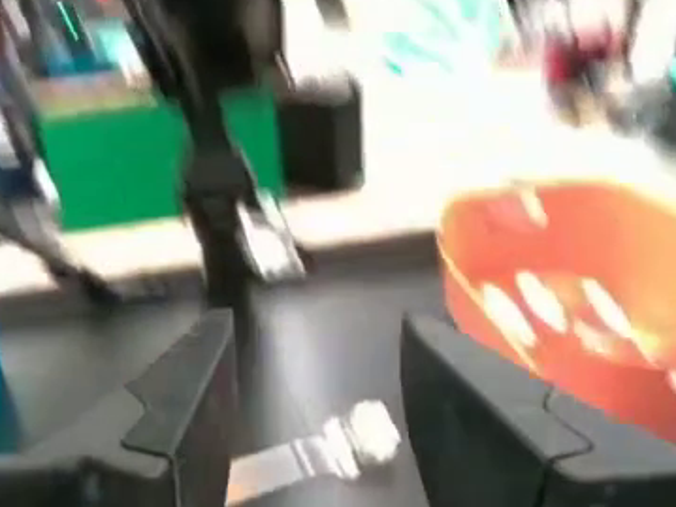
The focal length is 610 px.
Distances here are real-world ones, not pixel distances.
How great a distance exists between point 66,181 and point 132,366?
1411 mm

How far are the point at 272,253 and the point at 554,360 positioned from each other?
0.417 meters

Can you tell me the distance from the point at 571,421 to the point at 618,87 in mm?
4102

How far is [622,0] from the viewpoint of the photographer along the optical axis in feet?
12.329

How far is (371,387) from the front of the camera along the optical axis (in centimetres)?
53.5

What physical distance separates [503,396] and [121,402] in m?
0.046

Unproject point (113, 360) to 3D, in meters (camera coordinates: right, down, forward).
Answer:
(-0.224, 0.107, 0.588)

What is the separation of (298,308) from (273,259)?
4.20 inches

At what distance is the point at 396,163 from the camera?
3.263 metres

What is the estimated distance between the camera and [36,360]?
1.940 ft

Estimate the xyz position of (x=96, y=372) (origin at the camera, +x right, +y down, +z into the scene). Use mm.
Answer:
(-234, 115, 570)

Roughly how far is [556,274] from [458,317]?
0.131 m

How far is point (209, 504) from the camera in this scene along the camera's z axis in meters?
0.081

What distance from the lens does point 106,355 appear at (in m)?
0.596

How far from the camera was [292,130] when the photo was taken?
2.711 m

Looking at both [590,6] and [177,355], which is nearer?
[177,355]

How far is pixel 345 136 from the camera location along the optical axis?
267.0 cm

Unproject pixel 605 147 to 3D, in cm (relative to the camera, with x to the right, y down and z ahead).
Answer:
(134.1, -53.8, 331.1)

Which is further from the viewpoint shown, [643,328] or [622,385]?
[643,328]

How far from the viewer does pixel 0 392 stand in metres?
0.548

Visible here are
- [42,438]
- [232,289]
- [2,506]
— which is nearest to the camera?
[2,506]

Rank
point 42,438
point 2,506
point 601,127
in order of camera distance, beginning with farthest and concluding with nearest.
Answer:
point 601,127
point 42,438
point 2,506

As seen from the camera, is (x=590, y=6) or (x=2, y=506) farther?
(x=590, y=6)
